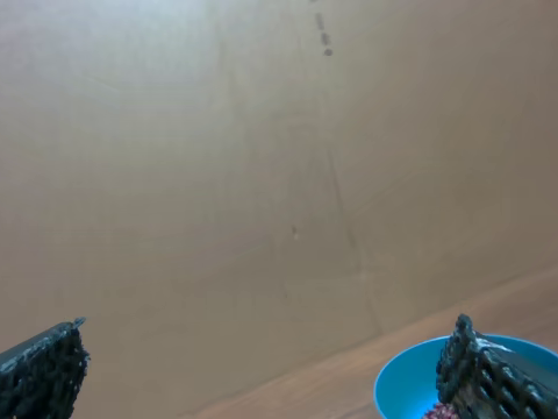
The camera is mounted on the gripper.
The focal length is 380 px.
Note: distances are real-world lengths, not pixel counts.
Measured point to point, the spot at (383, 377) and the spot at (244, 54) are 52.3 cm apart.
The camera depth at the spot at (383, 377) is 38.1 cm.
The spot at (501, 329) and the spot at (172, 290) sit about 51.3 cm from each other.
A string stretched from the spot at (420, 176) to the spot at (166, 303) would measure 50.1 cm.
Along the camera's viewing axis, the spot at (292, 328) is 64.5 cm out.
